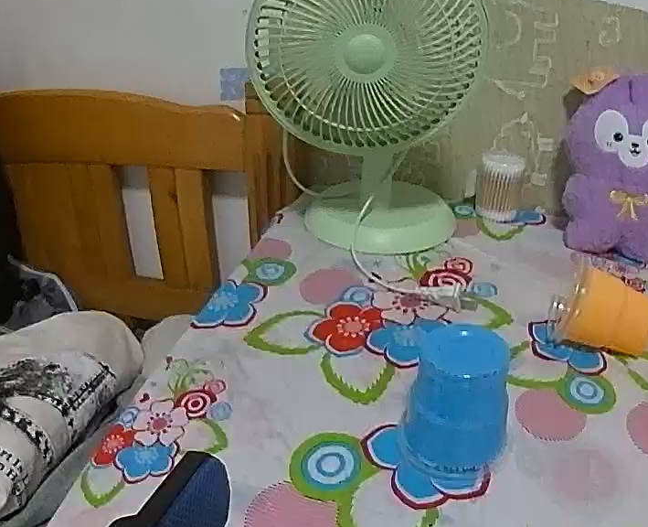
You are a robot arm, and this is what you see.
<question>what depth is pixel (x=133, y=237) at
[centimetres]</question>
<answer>88.8 centimetres</answer>
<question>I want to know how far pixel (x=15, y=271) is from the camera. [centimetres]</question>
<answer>90.5 centimetres</answer>
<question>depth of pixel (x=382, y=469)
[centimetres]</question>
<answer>34.0 centimetres</answer>
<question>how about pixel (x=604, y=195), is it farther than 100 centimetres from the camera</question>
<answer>no</answer>
